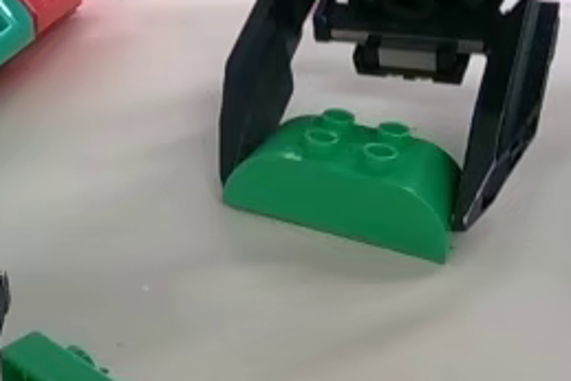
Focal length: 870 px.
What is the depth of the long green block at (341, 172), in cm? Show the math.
Physical size: about 5.3 cm
Endpoints: (256, 149), (452, 202)
Size in the image = sqrt((452 - 256)^2 + (202 - 149)^2) = 203 px
Depth = focal length * physical size / size in the image = 870 * 5.3 / 203 = 22.7 cm
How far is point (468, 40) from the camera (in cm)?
25.5
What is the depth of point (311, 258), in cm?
22.5
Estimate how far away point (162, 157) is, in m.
0.268
